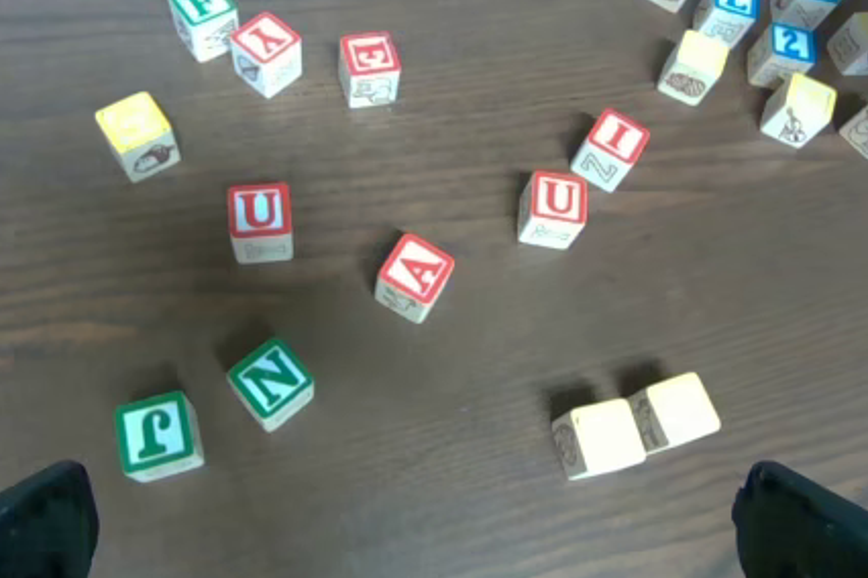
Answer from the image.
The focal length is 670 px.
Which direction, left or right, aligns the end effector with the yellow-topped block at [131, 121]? In this image, the yellow-topped block at [131, 121] sits on the gripper's left.
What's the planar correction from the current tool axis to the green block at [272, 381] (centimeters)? The sideways and vertical offset from the gripper's axis to the green block at [272, 381] is 6.2 centimeters left and 10.6 centimeters down.
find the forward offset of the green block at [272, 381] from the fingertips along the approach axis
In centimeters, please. The approach-axis offset between the TCP and the green block at [272, 381] is 17.6 centimeters.
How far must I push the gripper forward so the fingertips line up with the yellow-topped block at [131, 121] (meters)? In the gripper's forward direction, the gap from the tips to the yellow-topped block at [131, 121] measures 0.273 meters.
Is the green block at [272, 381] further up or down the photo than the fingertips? In the photo, the green block at [272, 381] appears further up.
